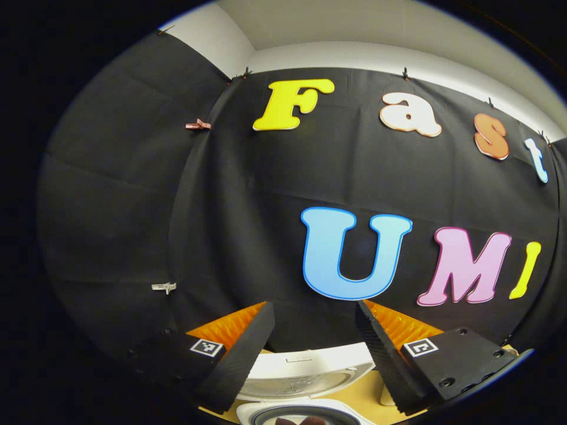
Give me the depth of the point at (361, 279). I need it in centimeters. 48.3 centimeters
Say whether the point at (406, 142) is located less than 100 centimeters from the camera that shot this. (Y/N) Y
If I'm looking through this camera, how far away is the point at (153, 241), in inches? 23.1 inches
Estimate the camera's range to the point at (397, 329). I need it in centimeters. 7.6 centimeters
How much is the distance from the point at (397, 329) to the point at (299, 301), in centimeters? 51.3 centimeters
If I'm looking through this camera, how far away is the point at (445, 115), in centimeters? 42.6 centimeters
